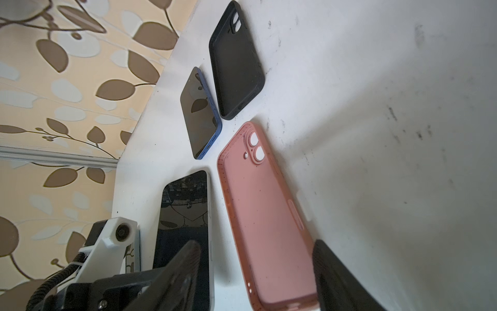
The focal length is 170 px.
Query: If someone wants the gripper to back off from the phone at (x=202, y=119), which way, right or left, should they move it in the camera's view?
Result: Right
Query: Suppose the phone at (x=202, y=119) is slid to the right in the camera's view while the gripper stays still. Relative to the gripper, is the phone at (x=202, y=119) moving away from it or toward it?
Result: Toward it
